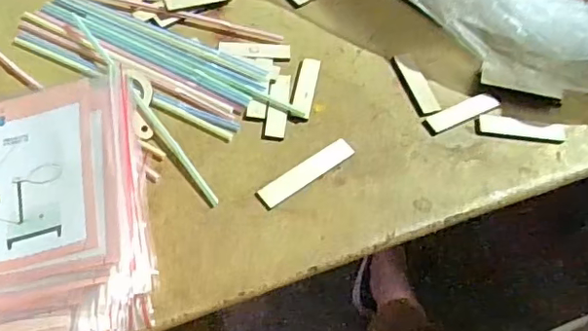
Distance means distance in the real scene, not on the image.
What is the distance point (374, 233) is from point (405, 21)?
199mm

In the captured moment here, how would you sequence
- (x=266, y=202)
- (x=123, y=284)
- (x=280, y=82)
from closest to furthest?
(x=123, y=284), (x=266, y=202), (x=280, y=82)

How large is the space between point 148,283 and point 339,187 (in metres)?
0.154

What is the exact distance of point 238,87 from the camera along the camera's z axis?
16.90 inches

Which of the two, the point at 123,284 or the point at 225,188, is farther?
the point at 225,188

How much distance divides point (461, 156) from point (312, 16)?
17.2cm

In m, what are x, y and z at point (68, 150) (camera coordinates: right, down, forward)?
(-0.161, -0.011, 0.368)

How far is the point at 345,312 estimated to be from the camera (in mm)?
1039

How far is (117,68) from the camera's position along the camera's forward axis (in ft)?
1.321

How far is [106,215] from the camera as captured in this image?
0.340 metres

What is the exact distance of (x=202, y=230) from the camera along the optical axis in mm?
374

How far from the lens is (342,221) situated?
0.391m

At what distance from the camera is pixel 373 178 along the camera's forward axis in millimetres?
410

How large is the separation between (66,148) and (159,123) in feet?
0.239

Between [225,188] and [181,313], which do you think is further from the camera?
[225,188]

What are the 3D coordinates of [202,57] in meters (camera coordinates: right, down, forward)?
(-0.076, -0.088, 0.436)

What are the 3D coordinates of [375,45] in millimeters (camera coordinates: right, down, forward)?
(65, -100, 469)

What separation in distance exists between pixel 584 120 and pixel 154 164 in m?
0.321

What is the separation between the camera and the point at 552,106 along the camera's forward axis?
0.442 m

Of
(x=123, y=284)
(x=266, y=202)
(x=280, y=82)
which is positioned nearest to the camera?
(x=123, y=284)

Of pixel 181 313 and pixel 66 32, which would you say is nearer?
pixel 181 313

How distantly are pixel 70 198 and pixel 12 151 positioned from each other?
68 mm

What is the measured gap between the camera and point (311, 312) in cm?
105.0
